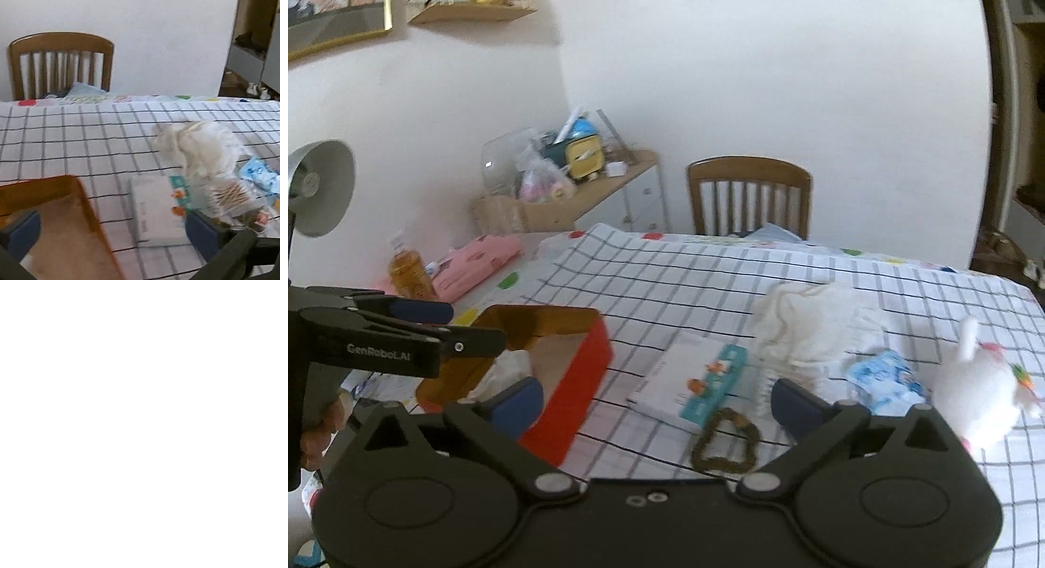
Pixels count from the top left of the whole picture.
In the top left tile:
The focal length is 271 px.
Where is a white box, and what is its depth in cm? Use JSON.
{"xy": [154, 209], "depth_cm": 34.4}
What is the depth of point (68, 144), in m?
0.482
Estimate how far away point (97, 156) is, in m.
0.460
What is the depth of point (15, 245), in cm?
10.7
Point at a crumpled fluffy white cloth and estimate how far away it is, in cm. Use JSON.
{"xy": [203, 147], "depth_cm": 44.2}
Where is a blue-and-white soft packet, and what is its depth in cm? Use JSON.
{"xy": [262, 176], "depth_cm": 42.1}
